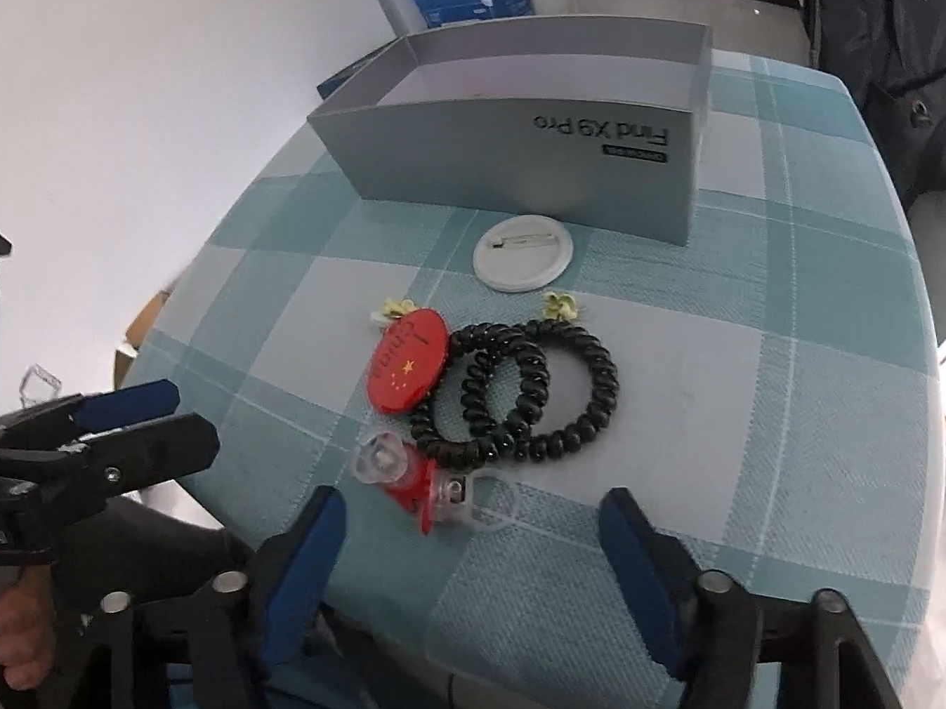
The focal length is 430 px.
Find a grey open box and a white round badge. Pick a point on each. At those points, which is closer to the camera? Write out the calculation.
Grey open box: at (533, 158), depth ≈ 15.1 cm
White round badge: at (523, 253), depth ≈ 17.3 cm
Compare the depths: 15.1 < 17.3
Closer to the camera: grey open box
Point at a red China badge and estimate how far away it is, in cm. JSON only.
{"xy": [407, 359], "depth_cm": 15.4}
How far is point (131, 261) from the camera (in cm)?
70.5
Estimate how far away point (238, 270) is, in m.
0.244
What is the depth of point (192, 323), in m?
0.237
